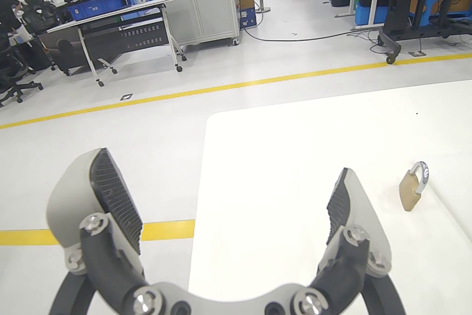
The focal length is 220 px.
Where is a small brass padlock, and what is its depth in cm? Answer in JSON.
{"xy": [410, 188], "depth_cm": 27.6}
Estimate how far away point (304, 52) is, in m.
2.291
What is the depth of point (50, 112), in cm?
241.5
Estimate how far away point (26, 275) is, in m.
1.057
